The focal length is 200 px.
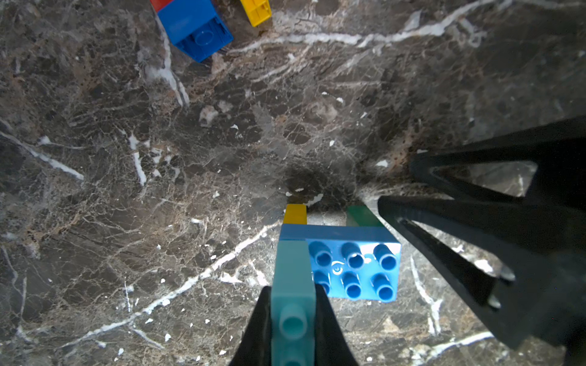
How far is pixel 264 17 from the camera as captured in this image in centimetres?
14.3

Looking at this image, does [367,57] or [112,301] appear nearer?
[367,57]

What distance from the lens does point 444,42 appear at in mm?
139

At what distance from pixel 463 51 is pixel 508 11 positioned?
1.30 inches

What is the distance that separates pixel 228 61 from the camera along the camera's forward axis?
151 millimetres

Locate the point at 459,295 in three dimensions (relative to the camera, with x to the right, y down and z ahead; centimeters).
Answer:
(8.9, 5.7, 10.6)

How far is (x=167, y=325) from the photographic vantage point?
0.20 metres

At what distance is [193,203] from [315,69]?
138 millimetres

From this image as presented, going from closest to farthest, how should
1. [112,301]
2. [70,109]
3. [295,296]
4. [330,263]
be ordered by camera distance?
1. [295,296]
2. [330,263]
3. [70,109]
4. [112,301]

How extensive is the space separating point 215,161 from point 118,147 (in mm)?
83

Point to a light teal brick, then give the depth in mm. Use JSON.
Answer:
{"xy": [293, 269], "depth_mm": 83}

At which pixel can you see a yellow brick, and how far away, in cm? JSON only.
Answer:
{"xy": [294, 214], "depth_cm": 14.4}

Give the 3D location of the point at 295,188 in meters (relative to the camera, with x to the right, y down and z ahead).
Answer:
(0.006, 0.008, 0.164)

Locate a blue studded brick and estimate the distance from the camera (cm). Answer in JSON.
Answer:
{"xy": [352, 269], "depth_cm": 10.8}

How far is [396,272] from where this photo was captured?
0.11 metres

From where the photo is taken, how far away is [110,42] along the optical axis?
15.5cm

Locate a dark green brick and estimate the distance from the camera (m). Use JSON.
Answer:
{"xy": [361, 217], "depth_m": 0.139}

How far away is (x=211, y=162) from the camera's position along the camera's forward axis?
16.5 centimetres

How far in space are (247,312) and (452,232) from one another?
0.17 m

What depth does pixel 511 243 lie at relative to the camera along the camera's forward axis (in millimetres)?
69
